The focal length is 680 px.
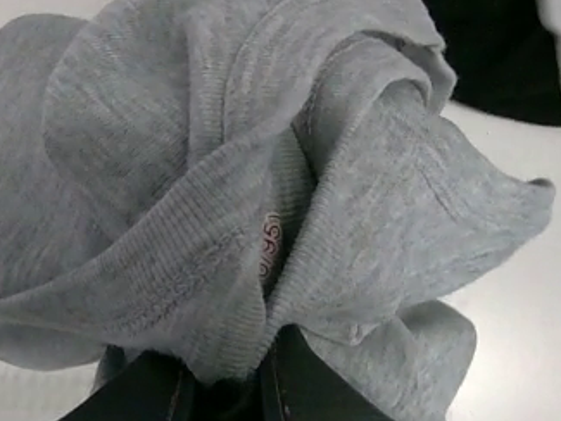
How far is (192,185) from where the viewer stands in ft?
0.36

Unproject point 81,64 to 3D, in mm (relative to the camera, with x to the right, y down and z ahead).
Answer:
(-38, -28, 127)

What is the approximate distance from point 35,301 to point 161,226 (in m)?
0.03

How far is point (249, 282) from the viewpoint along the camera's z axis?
10.5 cm

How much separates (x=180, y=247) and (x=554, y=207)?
0.43m

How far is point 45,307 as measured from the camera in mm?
117

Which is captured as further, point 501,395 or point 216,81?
point 501,395

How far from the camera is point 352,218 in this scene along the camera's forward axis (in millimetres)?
125

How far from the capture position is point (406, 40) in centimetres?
14.3

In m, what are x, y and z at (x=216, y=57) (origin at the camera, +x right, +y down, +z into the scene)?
(-0.012, -0.028, 0.125)

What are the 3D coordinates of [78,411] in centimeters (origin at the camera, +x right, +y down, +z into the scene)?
(-2.5, 2.5, 8.2)

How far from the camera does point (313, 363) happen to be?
10.1cm

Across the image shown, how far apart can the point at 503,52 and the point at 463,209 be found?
0.38 m

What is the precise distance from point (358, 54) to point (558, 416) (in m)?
0.41

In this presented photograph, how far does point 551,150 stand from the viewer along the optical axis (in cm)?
48.9

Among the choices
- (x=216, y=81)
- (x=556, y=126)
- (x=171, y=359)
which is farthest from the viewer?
(x=556, y=126)

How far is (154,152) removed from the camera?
123 millimetres

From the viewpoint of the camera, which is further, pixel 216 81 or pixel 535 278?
pixel 535 278

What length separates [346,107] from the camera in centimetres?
12.8

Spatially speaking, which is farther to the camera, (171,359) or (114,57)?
(114,57)

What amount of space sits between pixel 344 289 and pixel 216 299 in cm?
3.1

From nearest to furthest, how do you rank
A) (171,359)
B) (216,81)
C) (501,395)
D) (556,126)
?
(171,359)
(216,81)
(501,395)
(556,126)

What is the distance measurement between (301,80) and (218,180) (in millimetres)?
28
